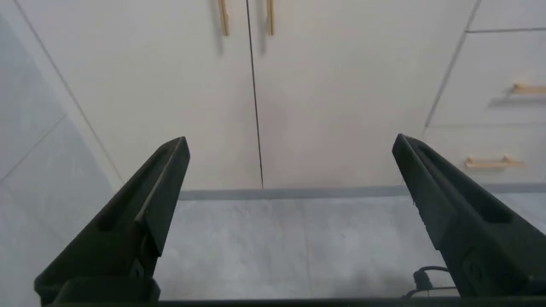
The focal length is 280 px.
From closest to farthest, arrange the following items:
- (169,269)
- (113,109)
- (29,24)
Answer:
(29,24) → (113,109) → (169,269)

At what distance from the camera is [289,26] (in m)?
0.504

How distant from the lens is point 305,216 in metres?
0.912

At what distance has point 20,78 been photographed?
509 millimetres

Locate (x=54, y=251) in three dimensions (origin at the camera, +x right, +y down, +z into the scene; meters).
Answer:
(-0.459, 0.203, 0.579)

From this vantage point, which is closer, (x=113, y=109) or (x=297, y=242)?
(x=113, y=109)

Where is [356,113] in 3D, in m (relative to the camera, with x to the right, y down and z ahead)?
(0.199, -0.098, 0.647)

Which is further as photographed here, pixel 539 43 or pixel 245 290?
pixel 245 290

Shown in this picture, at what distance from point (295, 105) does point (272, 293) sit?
500 millimetres

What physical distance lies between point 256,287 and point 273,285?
47 mm

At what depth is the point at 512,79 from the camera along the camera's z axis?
59.4 cm

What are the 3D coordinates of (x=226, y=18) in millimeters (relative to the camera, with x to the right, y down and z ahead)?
(-77, -240, 480)

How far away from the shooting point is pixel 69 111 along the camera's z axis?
24.34 inches

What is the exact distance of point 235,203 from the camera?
96.4cm

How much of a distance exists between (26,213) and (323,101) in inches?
24.89

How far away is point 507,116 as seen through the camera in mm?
667

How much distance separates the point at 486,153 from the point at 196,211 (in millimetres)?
894

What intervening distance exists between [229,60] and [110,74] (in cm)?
24.8

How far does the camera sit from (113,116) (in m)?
0.634

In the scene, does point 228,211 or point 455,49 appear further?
point 228,211

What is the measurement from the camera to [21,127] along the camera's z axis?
0.510 m

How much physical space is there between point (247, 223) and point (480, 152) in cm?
71.1

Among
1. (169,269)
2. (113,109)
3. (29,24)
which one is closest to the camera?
(29,24)
